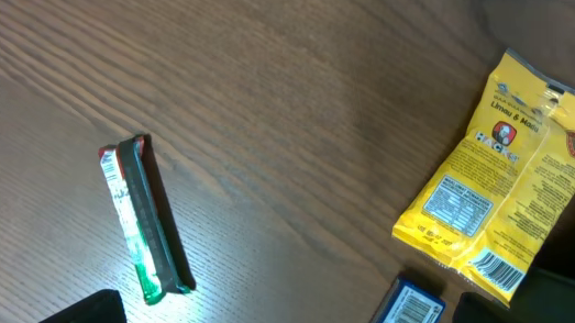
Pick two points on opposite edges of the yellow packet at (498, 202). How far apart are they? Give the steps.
Actual span: about 16.5 cm
Opposite edges: (456, 269), (571, 89)
Span in pixels = sqrt((571 - 456)^2 + (269 - 89)^2) = 214 px
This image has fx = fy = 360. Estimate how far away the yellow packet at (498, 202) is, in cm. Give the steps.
Depth = focal length * actual span / span in pixels = 360 * 16.5 / 214 = 27.8 cm
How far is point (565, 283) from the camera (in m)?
0.250
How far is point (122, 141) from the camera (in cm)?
30.2
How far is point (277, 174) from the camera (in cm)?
30.1
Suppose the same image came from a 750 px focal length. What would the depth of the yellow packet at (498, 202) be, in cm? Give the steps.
Depth = focal length * actual span / span in pixels = 750 * 16.5 / 214 = 57.8 cm
